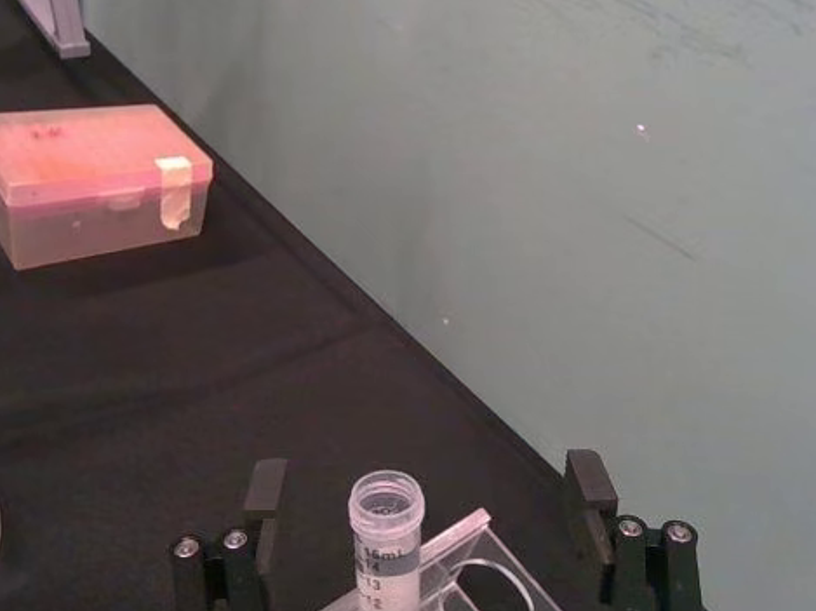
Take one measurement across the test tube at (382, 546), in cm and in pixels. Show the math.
True size ≈ 1.6 cm
Endpoints: (356, 549), (420, 543)
Size in the image = √((420 - 356)² + (549 - 543)²) = 64 px
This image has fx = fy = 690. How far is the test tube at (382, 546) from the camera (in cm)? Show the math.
Depth = focal length · true size / size in the image = 690 · 1.6 / 64 = 17.2 cm
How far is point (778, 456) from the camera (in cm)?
62.5
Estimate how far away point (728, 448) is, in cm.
66.0
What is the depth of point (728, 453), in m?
0.661
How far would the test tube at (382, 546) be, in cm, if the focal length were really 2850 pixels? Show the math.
Depth = focal length · true size / size in the image = 2850 · 1.6 / 64 = 71.2 cm
